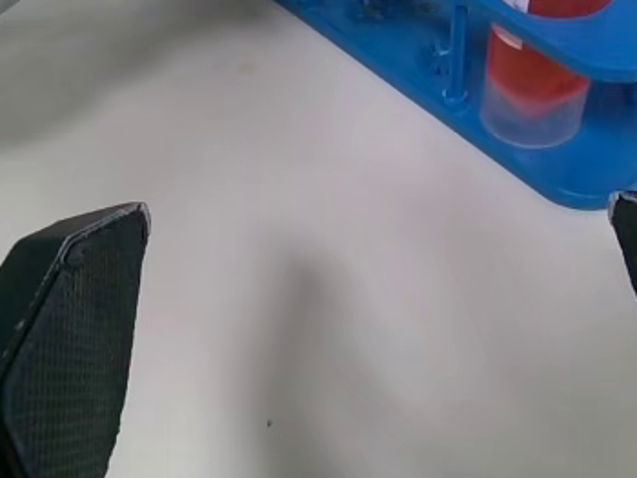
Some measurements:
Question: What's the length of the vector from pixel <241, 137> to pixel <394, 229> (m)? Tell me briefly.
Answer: The actual distance between pixel <241, 137> and pixel <394, 229> is close to 0.054 metres.

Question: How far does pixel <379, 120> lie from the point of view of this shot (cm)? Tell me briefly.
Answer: The camera is separated from pixel <379, 120> by 20.7 centimetres.

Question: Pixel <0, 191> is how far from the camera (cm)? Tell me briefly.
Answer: Along the camera's viewing axis, pixel <0, 191> is 19.1 centimetres out.

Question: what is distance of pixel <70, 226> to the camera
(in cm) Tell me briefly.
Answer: The estimated depth of pixel <70, 226> from the camera is 9.0 centimetres.

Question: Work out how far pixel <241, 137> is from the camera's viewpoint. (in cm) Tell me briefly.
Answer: From the viewpoint of this photo, pixel <241, 137> is 20.3 centimetres away.

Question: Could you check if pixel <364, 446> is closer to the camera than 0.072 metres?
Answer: nope

